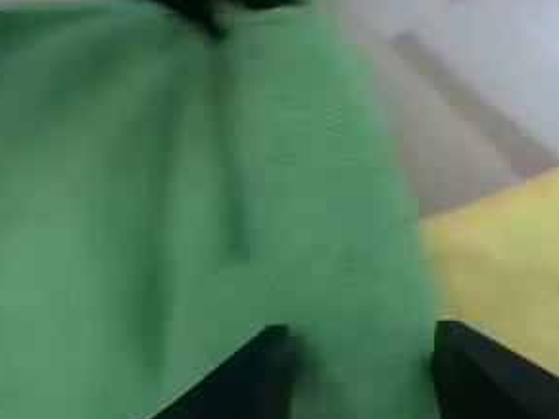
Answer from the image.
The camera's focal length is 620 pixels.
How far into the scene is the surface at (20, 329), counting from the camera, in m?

Its depth is about 0.157 meters.

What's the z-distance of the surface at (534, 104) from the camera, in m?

I'd estimate 0.180 meters.

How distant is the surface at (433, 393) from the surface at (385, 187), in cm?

4.4 centimeters

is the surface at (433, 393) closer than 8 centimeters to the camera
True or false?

false

